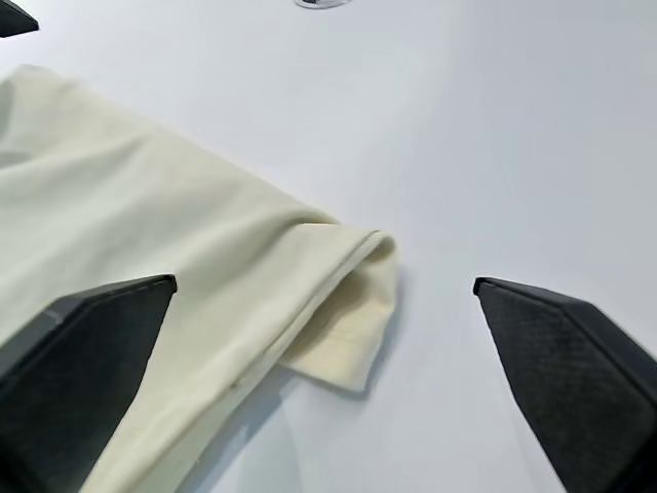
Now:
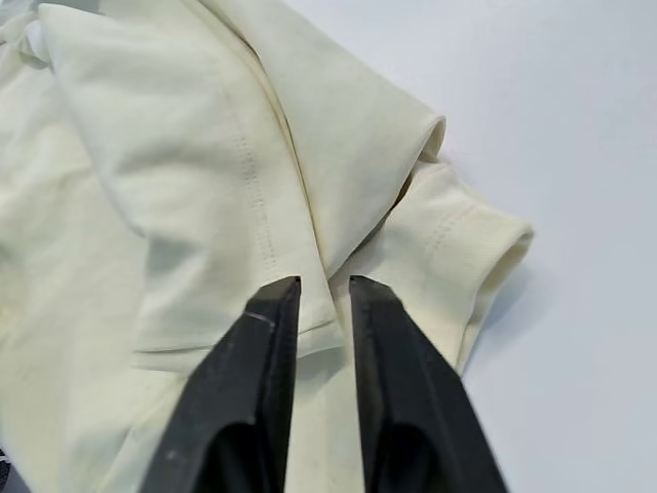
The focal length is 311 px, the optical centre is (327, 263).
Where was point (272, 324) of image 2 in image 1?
on the gripper
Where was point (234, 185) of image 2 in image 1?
out of view
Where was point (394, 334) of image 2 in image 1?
on the gripper
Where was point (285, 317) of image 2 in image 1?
on the gripper
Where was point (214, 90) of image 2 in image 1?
out of view
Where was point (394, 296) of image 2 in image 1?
on the gripper
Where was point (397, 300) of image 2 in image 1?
on the gripper
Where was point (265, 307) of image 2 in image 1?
on the gripper
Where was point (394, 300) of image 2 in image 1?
on the gripper
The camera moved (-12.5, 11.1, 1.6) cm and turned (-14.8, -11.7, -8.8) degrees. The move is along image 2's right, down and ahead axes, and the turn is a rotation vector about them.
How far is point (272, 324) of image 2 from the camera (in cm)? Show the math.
Same point in image 1: it moves with the camera, so can't triangulate
Depth by eye: about 6.8 cm
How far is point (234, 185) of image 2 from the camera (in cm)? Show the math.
Same point in image 1: out of view, so can't triangulate
Depth by eye: about 12.2 cm
